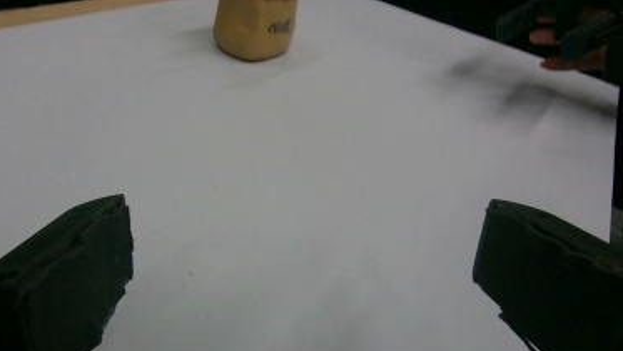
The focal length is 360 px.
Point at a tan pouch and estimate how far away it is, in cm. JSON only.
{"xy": [254, 20], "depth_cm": 33.5}
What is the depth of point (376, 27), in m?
0.50
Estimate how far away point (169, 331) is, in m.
0.16
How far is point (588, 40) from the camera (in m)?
0.30
